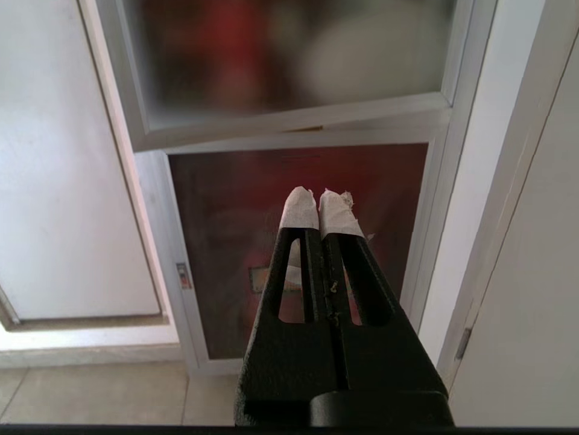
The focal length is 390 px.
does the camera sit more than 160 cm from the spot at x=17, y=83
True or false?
false

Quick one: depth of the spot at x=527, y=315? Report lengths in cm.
about 68.0 cm

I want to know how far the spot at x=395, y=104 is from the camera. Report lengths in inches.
about 29.6 in

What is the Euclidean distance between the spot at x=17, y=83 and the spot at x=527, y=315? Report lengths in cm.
about 120.1 cm

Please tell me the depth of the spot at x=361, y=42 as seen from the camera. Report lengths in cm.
about 75.5 cm

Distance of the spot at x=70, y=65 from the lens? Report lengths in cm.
about 91.2 cm

